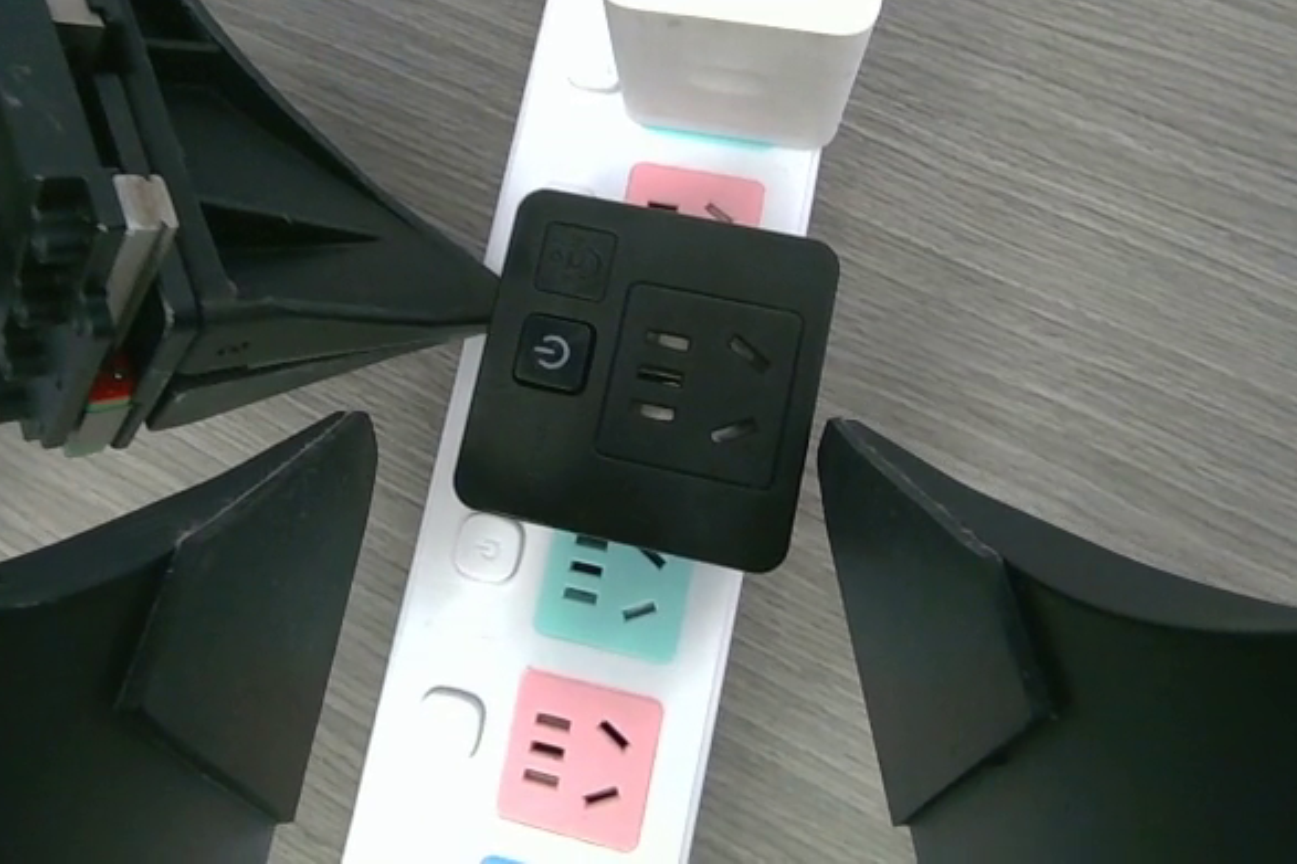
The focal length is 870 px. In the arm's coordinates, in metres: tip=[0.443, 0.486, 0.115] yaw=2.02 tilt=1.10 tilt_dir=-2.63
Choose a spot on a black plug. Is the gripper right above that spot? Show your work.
Black plug: pixel (641, 405)
Where the gripper would land: (592, 436)
Error right in the image ≈ 0.009 m
Error up in the image ≈ 0.005 m
Image right, in the arm's axes = (cos(yaw), sin(yaw)) = (cos(2.02), sin(2.02)) = (-0.434, 0.901)
Image up, in the arm's axes = (-sin(yaw), cos(yaw)) = (-0.901, -0.434)
Move = error right × image right + error up × image up = 0.009 × (-0.434, 0.901) + 0.005 × (-0.901, -0.434) = (-0.008, 0.006) m
Target = tip + move = (0.443, 0.486) + (-0.008, 0.006) = (0.435, 0.492) m
Length of the move = √((-0.008)² + 0.006²) = 0.010 m
Lined up (within 0.02 m)? 0.010 < 0.02, so yes
